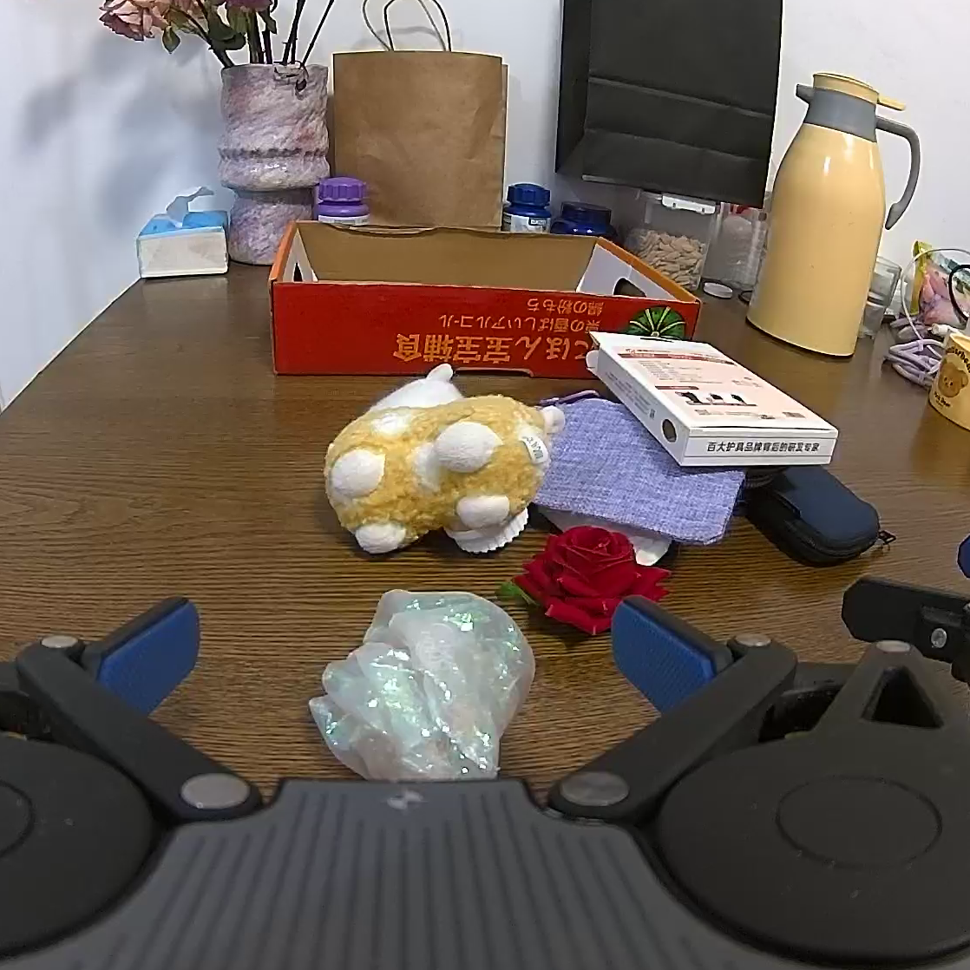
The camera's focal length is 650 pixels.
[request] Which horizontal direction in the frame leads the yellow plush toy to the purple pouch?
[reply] right
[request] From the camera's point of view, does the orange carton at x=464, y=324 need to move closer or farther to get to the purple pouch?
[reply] closer
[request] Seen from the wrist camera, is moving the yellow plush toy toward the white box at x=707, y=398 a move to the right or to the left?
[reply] right
